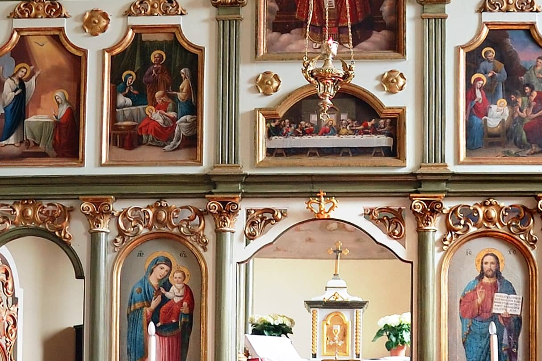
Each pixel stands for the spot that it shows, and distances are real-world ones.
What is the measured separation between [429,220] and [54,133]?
3.10 meters

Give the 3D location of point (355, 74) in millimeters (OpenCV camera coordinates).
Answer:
(672, -851, 10419)

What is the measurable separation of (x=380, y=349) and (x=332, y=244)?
2.38m

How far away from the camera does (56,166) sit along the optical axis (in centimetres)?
1058

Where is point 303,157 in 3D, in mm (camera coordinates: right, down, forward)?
(260, -182, 10396)

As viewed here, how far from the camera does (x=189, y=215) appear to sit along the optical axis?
10.5 m

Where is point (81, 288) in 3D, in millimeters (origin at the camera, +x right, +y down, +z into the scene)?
(-2050, 1166, 14335)

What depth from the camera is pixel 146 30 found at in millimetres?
10633

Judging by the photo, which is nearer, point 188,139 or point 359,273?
point 188,139

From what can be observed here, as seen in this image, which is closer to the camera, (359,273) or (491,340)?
(491,340)

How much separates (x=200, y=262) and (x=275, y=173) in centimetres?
93

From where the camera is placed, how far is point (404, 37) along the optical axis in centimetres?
1040

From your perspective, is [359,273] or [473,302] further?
[359,273]

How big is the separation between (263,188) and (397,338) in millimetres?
3559

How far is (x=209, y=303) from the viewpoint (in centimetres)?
1038

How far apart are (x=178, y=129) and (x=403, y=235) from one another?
1987 millimetres

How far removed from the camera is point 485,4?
10.4m

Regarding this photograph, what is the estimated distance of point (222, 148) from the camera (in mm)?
10415

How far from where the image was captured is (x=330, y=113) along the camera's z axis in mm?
10391

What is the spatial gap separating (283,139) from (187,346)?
5.89 ft

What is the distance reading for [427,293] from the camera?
1020 cm
